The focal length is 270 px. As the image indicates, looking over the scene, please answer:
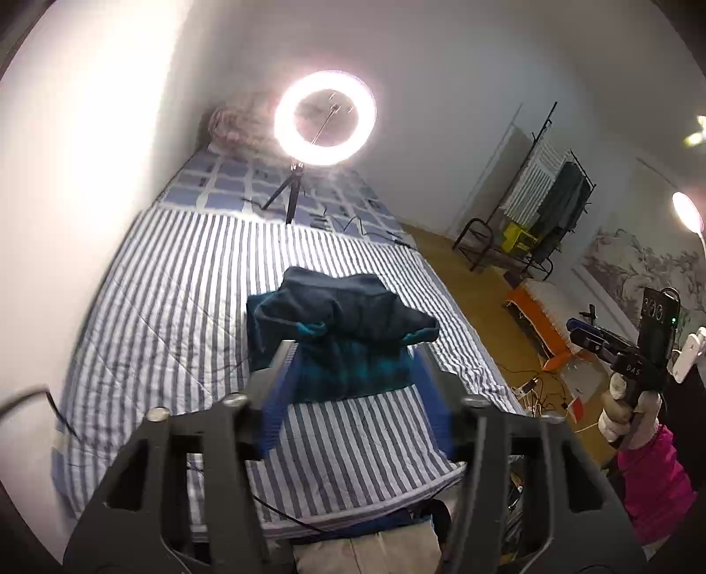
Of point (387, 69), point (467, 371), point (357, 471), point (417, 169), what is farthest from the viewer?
point (417, 169)

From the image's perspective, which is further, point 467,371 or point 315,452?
point 467,371

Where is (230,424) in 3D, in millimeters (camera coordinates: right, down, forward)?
(-37, 43, 67)

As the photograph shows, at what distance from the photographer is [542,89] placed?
5.292 feet

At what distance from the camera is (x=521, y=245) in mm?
2311

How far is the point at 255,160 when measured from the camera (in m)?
1.184

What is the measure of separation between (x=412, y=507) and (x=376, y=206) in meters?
1.262

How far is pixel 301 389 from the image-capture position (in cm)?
39.1

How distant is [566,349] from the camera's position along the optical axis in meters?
1.430

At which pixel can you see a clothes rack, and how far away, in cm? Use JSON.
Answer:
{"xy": [543, 212], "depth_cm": 216.8}

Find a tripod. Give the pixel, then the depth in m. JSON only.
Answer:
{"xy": [324, 117], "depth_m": 0.653}

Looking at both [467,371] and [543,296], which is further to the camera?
[543,296]

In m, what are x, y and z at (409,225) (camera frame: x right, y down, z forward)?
(0.480, -0.476, 2.298)

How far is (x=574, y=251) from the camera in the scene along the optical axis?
269.3cm

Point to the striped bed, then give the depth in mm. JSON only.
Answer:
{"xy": [177, 283], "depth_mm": 469}

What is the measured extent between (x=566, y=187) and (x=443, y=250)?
1.469 meters

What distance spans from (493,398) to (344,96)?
0.876m

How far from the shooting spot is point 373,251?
3.021 ft

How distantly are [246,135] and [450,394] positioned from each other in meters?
1.351

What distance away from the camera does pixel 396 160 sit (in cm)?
184.2
